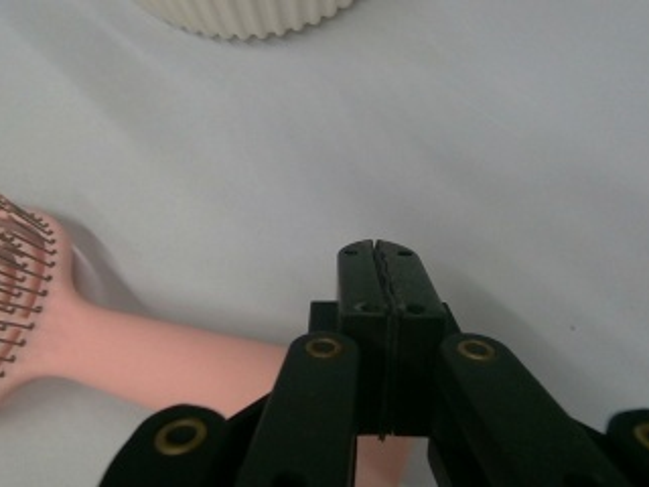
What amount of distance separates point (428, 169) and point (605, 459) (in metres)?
0.114

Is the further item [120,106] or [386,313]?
[120,106]

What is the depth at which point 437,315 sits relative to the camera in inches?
2.99

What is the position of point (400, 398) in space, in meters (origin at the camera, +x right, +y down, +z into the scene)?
(0.013, 0.027, 0.078)

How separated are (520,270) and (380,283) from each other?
0.070m

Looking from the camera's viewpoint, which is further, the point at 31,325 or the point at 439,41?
the point at 439,41

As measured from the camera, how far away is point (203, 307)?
14.2cm

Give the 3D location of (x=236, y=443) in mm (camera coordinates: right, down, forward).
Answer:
(-12, 27, 60)

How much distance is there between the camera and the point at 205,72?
17.5 cm

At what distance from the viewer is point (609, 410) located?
120mm

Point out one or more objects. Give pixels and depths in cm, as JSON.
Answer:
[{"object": "pink hairbrush", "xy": [153, 356], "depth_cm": 11.6}]

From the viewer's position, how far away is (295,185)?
0.506ft

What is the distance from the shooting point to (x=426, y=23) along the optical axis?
17.4cm

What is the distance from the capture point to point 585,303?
0.131 metres

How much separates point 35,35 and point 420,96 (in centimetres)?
16.8

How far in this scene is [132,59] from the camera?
18.1 centimetres

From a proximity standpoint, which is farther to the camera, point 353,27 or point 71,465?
point 353,27

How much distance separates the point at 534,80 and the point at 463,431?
0.142 metres
